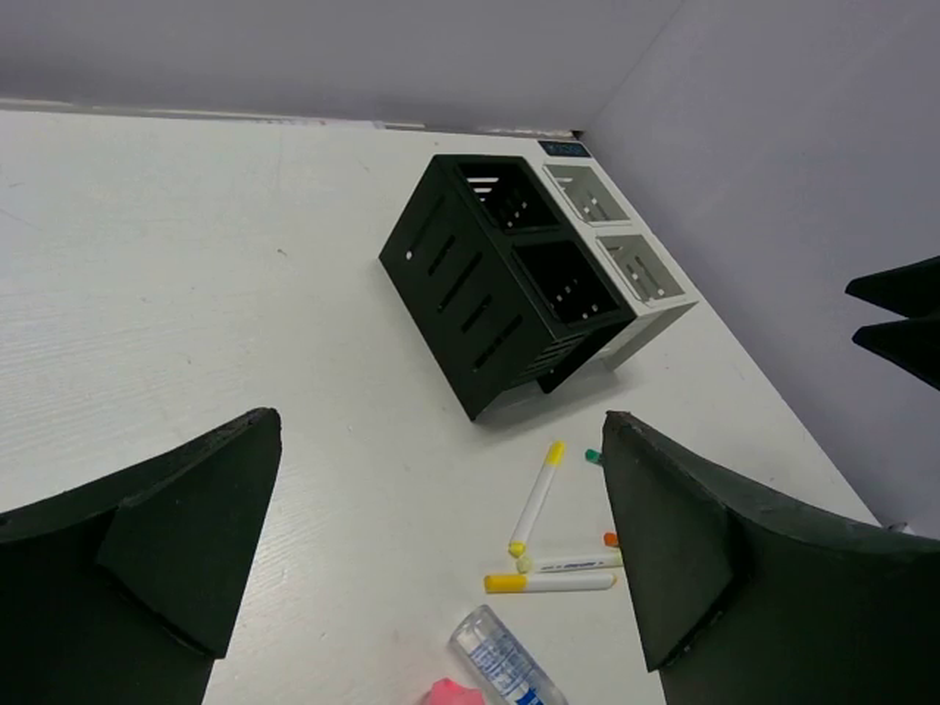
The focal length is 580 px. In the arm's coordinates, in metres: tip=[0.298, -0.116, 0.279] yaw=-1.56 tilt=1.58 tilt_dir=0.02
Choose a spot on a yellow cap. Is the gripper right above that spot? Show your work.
Yellow cap: pixel (494, 583)
Going straight down, the gripper lands at: (239, 647)
Offset right in the picture: about 0.169 m
Offset up in the picture: about 0.061 m
Picture right, in the arm's axes = (cos(yaw), sin(yaw)) = (cos(-1.56), sin(-1.56)) = (0.011, -1.000)
Picture up, in the arm's axes = (-sin(yaw), cos(yaw)) = (1.000, 0.011)
Move = offset right * picture right + offset up * picture up = 0.169 * (0.011, -1.000) + 0.061 * (1.000, 0.011) = (0.063, -0.168) m
Target = tip + move = (0.298, -0.116) + (0.063, -0.168) = (0.361, -0.284) m
Distance to move = sqrt(0.063^2 + (-0.168)^2) = 0.179 m
Lined up (within 0.02 m)? 0.179 >= 0.02, so no
